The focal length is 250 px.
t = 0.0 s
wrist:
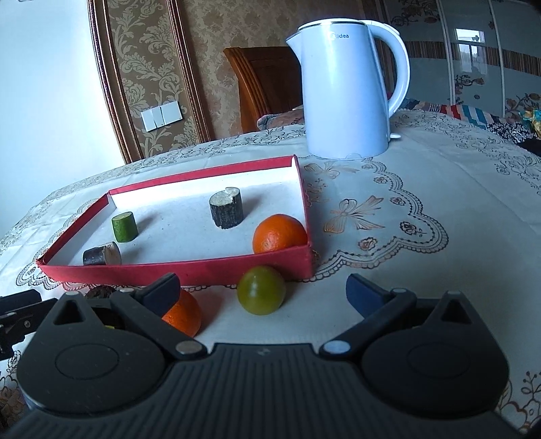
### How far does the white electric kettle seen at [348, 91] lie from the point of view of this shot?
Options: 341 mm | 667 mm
341 mm

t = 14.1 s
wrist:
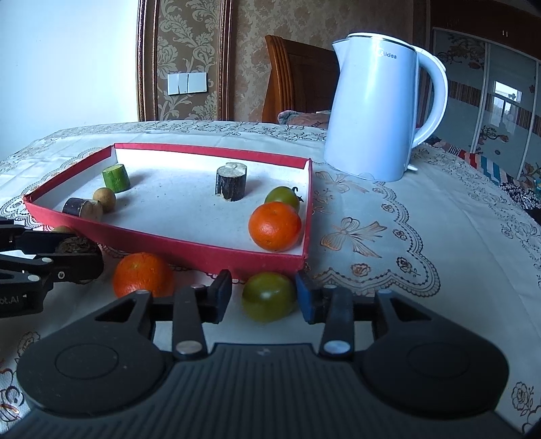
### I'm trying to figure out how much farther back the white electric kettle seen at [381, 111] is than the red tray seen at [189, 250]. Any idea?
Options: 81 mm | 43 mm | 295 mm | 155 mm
155 mm

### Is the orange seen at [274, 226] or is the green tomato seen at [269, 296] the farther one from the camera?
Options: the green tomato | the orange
the orange

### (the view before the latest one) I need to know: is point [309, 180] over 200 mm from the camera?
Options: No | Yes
Yes

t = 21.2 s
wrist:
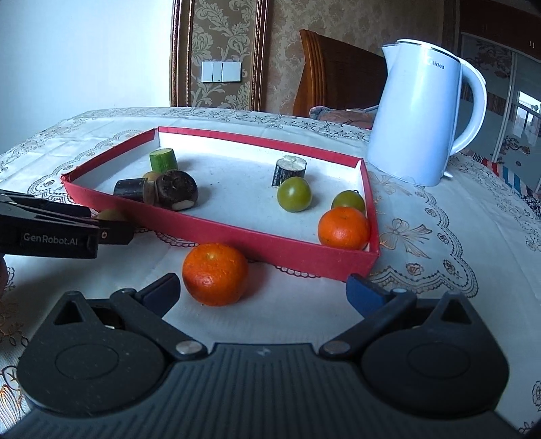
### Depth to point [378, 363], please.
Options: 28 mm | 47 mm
47 mm

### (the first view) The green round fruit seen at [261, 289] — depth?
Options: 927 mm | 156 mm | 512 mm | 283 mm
156 mm

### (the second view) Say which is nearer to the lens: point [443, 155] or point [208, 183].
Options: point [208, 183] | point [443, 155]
point [208, 183]

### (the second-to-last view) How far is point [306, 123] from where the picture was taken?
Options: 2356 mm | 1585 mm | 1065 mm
1065 mm

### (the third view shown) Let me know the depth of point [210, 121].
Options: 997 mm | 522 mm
522 mm

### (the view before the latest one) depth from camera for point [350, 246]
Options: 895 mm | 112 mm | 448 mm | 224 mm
224 mm

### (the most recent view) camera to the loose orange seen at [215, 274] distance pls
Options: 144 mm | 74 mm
144 mm

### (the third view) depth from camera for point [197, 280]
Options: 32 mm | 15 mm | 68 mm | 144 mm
144 mm

